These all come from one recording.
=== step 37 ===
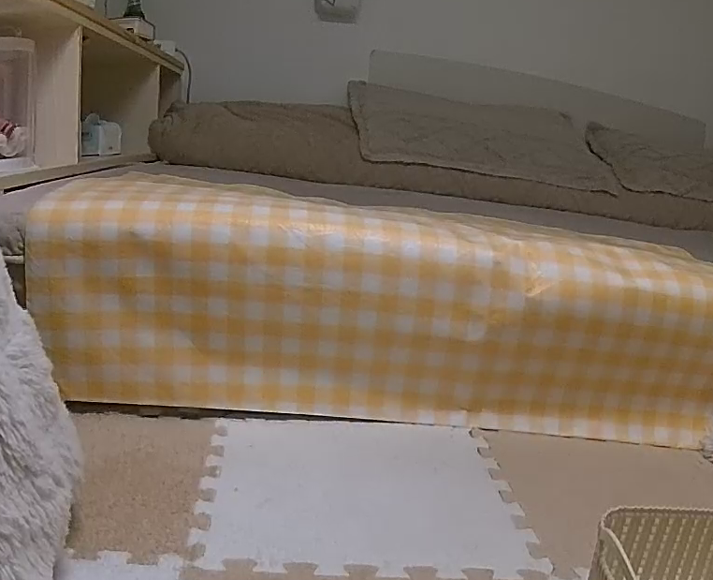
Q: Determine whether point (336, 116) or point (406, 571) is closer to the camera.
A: Point (406, 571)
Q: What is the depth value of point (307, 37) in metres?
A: 2.10 m
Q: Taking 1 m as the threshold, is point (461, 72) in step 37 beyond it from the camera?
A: Yes
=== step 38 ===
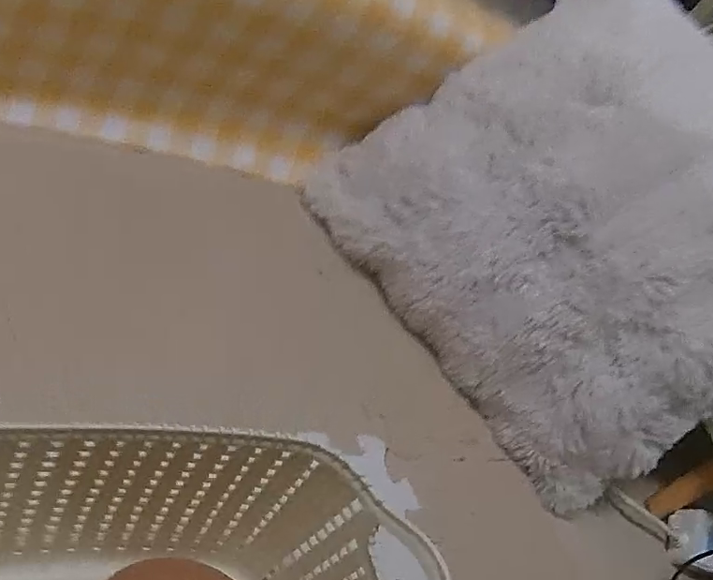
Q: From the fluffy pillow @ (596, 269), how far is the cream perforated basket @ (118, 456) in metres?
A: 0.37 m
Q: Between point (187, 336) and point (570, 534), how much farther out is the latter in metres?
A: 0.09 m
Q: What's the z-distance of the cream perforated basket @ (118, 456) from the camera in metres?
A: 0.24 m
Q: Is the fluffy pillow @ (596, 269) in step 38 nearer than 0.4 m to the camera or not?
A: No
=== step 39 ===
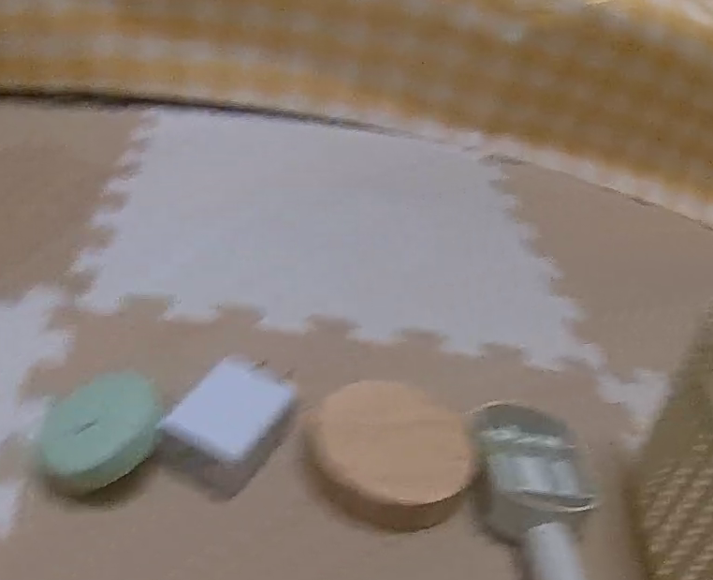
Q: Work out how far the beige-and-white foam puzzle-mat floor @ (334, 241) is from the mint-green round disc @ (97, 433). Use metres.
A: 0.23 m
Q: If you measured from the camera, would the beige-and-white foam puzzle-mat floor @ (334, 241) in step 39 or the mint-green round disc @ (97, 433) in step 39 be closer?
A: The mint-green round disc
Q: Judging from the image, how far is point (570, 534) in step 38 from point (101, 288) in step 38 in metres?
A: 0.40 m
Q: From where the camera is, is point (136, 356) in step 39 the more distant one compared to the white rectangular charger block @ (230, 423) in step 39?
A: Yes
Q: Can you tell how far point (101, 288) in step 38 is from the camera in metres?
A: 0.42 m
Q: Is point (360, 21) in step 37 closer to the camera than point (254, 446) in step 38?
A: No
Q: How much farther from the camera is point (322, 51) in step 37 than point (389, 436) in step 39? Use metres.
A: 1.84 m
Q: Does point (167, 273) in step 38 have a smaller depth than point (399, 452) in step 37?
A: Yes
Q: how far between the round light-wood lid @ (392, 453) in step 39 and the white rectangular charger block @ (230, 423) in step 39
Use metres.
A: 0.06 m
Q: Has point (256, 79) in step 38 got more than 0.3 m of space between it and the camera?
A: Yes
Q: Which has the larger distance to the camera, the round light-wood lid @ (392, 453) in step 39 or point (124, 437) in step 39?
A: The round light-wood lid @ (392, 453) in step 39
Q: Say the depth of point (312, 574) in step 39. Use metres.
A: 0.23 m
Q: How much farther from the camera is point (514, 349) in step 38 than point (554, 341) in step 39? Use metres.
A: 0.12 m
